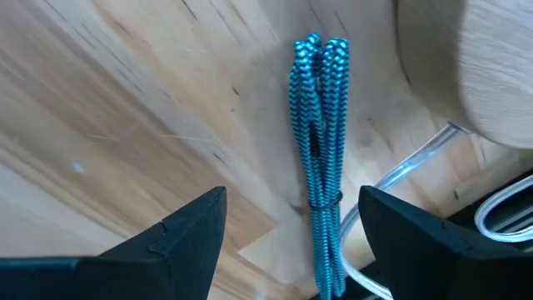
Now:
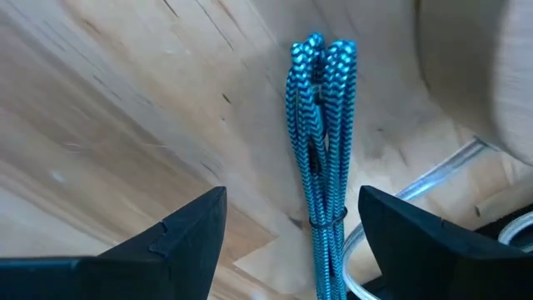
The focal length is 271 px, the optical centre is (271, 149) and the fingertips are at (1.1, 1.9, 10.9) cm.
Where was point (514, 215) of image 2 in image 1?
[486, 197]
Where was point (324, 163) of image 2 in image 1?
[323, 147]
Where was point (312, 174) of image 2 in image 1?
[312, 158]
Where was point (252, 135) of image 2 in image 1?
[258, 124]
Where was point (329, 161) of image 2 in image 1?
[327, 144]
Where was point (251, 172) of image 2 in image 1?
[256, 160]
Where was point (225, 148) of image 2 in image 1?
[233, 137]
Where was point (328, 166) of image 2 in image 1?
[327, 149]
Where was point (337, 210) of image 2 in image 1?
[334, 193]
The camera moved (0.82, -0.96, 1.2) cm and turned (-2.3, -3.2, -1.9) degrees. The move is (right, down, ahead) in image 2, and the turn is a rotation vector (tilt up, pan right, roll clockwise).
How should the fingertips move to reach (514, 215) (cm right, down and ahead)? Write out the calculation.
Same point in image 1: (486, 197)
Lens distortion: small
Without the rotation = (486, 197) rotated by (2.3, 3.2, 1.9) degrees = (509, 195)
Parallax in y = 195 - 215 = -20 px
Pixels from centre = 195 - 149 = 46 px
Depth = (focal length · move down - pixels from centre · move ahead) / parallax = (271 · (-0.96) - 46 · 1.2) / (-20) = (-260.16 - 55.2) / (-20) = -315.36 / (-20) = 15.8 cm
Right of the camera = (x - centre x) · depth / focal length = (514 - 271) · 15.8 / 271 = 14.2 cm
Down from the camera = (y - centre y) · depth / focal length = (215 - 149) · 15.8 / 271 = 3.8 cm
From the fingertips = (right, down, depth) - fingertips = (14.2, 3.8, 15.8) - (1.1, 1.9, 10.9) = (13.1, 1.9, 4.9) cm
Would the fingertips close on that exact spot? no
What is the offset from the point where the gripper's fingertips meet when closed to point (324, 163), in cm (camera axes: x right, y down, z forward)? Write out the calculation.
Same point in image 1: (323, 147)
Lens distortion: small
Without the rotation = (323, 147) rotated by (2.3, 3.2, 1.9) degrees = (339, 138)
Parallax in y = 138 - 163 = -25 px
Pixels from centre = 138 - 149 = -11 px
Depth = (focal length · move down - pixels from centre · move ahead) / parallax = (271 · (-0.96) - (-11) · 1.2) / (-25) = (-260.16 - (-13.2)) / (-25) = -246.96 / (-25) = 9.9 cm
Right of the camera = (x - centre x) · depth / focal length = (324 - 271) · 9.9 / 271 = 1.9 cm
Down from the camera = (y - centre y) · depth / focal length = (163 - 149) · 9.9 / 271 = 0.5 cm
From the fingertips = (right, down, depth) - fingertips = (1.9, 0.5, 9.9) - (1.1, 1.9, 10.9) = (0.8, -1.4, -1.0) cm
Would the fingertips close on that exact spot? maybe
